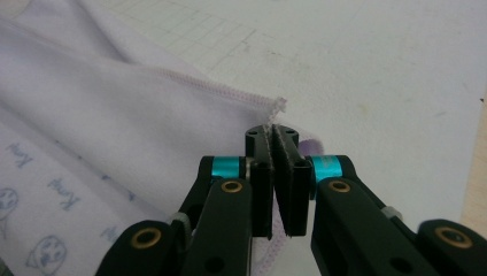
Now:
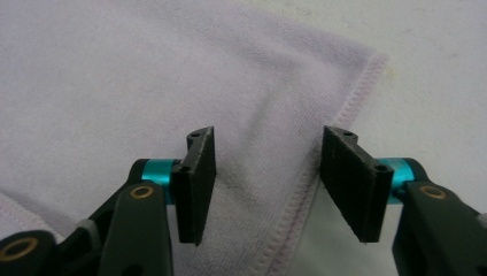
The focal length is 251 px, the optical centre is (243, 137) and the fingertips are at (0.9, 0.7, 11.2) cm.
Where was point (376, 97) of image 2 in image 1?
[354, 125]
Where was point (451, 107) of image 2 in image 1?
[406, 134]
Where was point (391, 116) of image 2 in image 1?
[364, 138]
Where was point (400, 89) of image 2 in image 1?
[371, 120]
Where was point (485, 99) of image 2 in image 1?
[429, 129]
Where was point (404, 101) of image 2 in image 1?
[373, 128]
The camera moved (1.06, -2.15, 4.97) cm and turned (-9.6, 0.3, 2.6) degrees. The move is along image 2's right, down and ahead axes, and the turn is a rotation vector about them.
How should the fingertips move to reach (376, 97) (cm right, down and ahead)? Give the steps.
Match in image 1: (354, 125)
Lens distortion: small
Without the rotation = (354, 125) rotated by (9.6, -0.3, -2.6) degrees = (353, 77)
Disparity in x = 353 - 376 = -23 px
Pixels from centre = 353 - 243 = 110 px
Depth = (focal length * move right - pixels from centre * move ahead) / disparity = (251 * 1.06 - 110 * 4.97) / (-23) = (266.06 - 546.7) / (-23) = -280.64 / (-23) = 12.2 cm
Right of the camera = (x - centre x) * depth / focal length = (376 - 243) * 12.2 / 251 = 6.5 cm
Down from the camera = (y - centre y) * depth / focal length = (97 - 137) * 12.2 / 251 = -1.9 cm
From the fingertips = (right, down, depth) - fingertips = (6.5, -1.9, 12.2) - (0.9, 0.7, 11.2) = (5.6, -2.6, 1.0) cm
Between the fingers? no
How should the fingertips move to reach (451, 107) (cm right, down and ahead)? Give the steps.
Match in image 1: (406, 134)
Lens distortion: small
Without the rotation = (406, 134) rotated by (9.6, -0.3, -2.6) degrees = (406, 84)
Disparity in x = 406 - 451 = -45 px
Pixels from centre = 406 - 243 = 163 px
Depth = (focal length * move right - pixels from centre * move ahead) / disparity = (251 * 1.06 - 163 * 4.97) / (-45) = (266.06 - 810.11) / (-45) = -544.05 / (-45) = 12.1 cm
Right of the camera: about 10.2 cm
Down from the camera: about -1.5 cm
From the fingertips = (right, down, depth) - fingertips = (10.2, -1.5, 12.1) - (0.9, 0.7, 11.2) = (9.3, -2.2, 0.9) cm
Between the fingers? no
